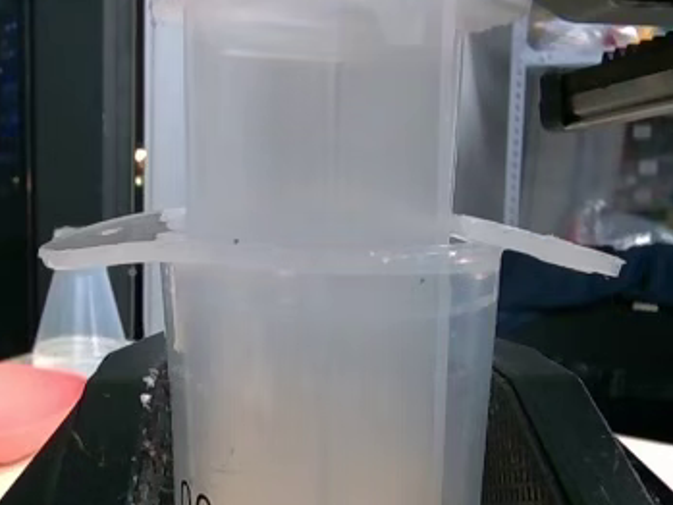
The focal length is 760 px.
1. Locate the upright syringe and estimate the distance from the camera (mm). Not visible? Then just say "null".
(323, 407), 72 millimetres
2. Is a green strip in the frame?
no
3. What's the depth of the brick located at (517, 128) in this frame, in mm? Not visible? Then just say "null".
null
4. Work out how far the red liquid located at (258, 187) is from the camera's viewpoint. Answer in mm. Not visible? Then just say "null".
null
